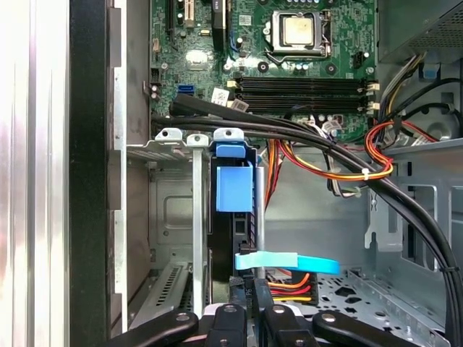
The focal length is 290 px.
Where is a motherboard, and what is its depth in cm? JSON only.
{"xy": [277, 57], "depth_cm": 30.7}
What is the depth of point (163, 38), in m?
0.301
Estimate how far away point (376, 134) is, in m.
0.292
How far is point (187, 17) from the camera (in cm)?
29.4
